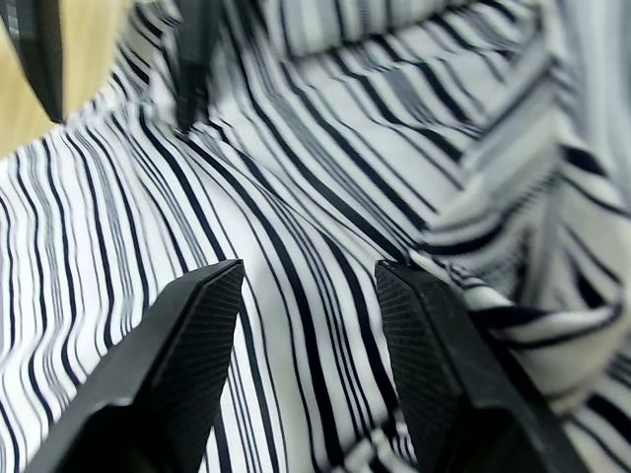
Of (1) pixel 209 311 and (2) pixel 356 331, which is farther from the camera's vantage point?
(2) pixel 356 331

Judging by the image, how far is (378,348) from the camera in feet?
0.307

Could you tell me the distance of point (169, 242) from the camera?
13.6cm

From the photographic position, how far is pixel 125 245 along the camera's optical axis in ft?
0.467

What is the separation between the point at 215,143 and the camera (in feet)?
0.474

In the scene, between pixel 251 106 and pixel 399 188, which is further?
pixel 251 106

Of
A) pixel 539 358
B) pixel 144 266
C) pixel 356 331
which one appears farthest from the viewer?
pixel 144 266

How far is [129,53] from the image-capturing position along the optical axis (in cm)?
17.4

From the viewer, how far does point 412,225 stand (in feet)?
0.339

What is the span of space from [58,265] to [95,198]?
3.8 cm

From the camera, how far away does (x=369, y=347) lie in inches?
3.81

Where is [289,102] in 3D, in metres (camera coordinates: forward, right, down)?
(0.137, -0.013, -0.069)

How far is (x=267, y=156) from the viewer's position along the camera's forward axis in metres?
0.133

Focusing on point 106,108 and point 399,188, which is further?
point 106,108

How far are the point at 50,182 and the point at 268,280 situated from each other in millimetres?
149

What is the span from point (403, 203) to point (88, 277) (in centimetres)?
14.8

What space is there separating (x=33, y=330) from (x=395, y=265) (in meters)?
0.172

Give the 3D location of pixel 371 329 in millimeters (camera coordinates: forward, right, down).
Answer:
(97, 18, 25)

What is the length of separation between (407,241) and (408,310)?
0.127 feet

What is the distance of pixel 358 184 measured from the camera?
0.373 ft

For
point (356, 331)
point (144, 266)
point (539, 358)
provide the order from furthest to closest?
point (144, 266), point (356, 331), point (539, 358)

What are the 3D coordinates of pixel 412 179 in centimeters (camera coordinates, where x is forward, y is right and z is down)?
(10.6, 3.4, -2.6)

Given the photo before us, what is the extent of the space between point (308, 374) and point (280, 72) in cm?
13.2
